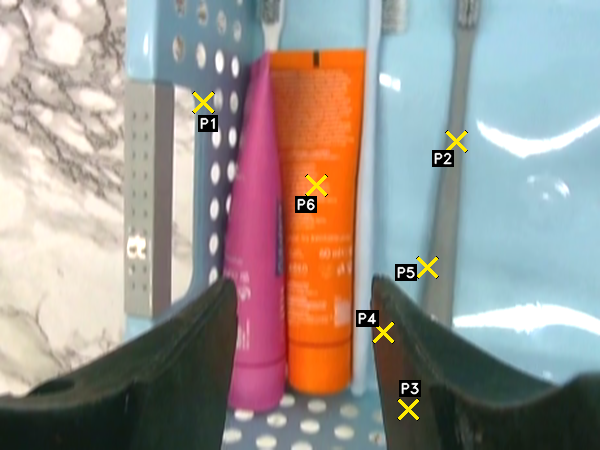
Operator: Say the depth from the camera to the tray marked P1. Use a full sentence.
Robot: The scene depth at the tray marked P1 is 7.5 in.
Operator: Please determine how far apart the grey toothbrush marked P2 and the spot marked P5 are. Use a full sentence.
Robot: The straight-line distance between the grey toothbrush marked P2 and the spot marked P5 is 2.3 in.
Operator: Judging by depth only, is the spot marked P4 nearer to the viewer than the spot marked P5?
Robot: Yes.
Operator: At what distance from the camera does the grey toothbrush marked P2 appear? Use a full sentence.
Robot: The scene depth at the grey toothbrush marked P2 is 8.6 in.
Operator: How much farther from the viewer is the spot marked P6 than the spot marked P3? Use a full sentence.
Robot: Measured from the camera, the spot marked P6 sits behind the spot marked P3 by 5.4 in.
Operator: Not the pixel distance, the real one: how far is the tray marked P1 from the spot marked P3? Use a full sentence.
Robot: The distance separating the tray marked P1 and the spot marked P3 is roughly 5.7 in.
